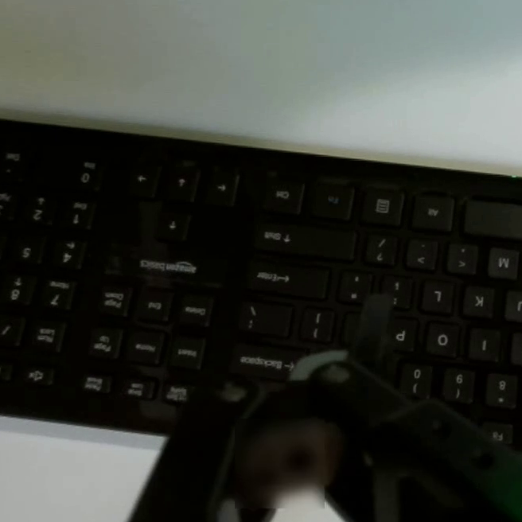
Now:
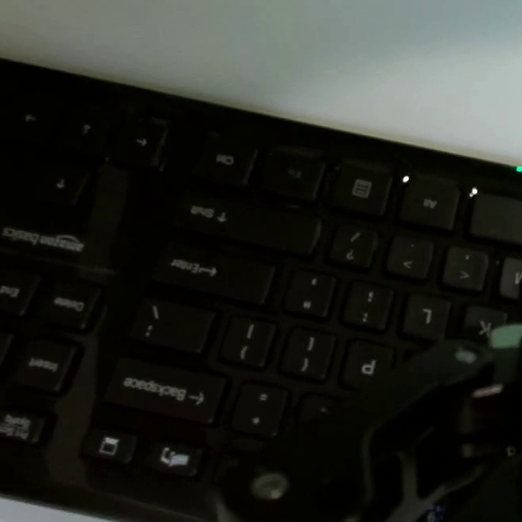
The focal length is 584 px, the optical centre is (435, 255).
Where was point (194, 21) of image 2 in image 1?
[241, 79]
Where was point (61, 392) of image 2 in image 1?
[202, 369]
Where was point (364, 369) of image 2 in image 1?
[397, 337]
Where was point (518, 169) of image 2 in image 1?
[502, 176]
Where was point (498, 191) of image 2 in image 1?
[483, 197]
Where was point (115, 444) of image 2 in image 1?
hidden
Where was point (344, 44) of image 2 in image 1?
[356, 84]
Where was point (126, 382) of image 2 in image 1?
[242, 359]
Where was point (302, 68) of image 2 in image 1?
[327, 108]
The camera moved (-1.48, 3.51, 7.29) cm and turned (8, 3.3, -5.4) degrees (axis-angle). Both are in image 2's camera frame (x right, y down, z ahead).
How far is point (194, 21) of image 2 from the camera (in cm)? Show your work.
Same point in image 1: (241, 79)
Lens distortion: small
Without the rotation = (241, 79) rotated by (-8, -3.3, 5.4) degrees = (224, 144)
Shift in y = 144 - 21 = 123 px
Pixels from centre = 144 - 255 = -111 px
Depth = (focal length * move down - pixels from centre * move ahead) / shift = (584 * 3.51 - (-111) * 7.29) / 123 = (2049.84 - (-809.19)) / 123 = 2859.03 / 123 = 23.2 cm
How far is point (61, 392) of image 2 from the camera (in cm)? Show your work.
Same point in image 1: (202, 369)
Lens distortion: small
Without the rotation = (202, 369) rotated by (-8, -3.3, 5.4) degrees = (138, 435)
Shift in x = 138 - 61 = 77 px
Pixels from centre = 138 - 435 = -297 px
Depth = (focal length * move right - pixels from centre * move ahead) / shift = (584 * (-1.48) - (-297) * 7.29) / 77 = (-864.32 - (-2165.13)) / 77 = 1300.81 / 77 = 16.9 cm
